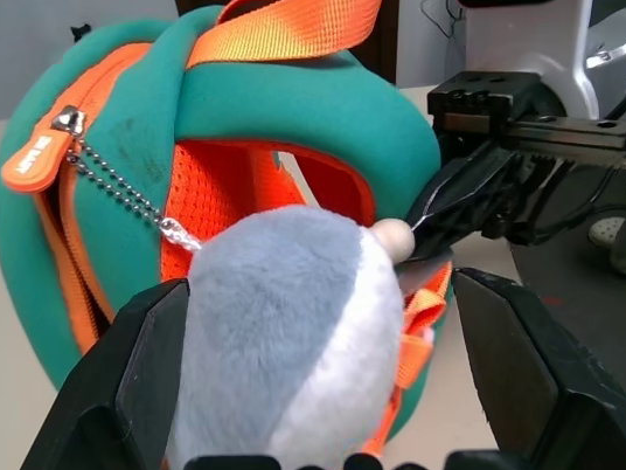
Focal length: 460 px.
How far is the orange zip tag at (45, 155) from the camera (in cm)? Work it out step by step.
Physical span ≈ 2.4 cm
Edges: (13, 189), (67, 133)
Span in pixels = √((67 - 13)² + (189 - 133)²) = 78 px
Depth = focal length · physical span / span in pixels = 460 · 2.4 / 78 = 14.2 cm
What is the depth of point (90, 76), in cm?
17.0
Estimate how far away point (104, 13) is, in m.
2.043
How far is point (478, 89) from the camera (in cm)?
19.5
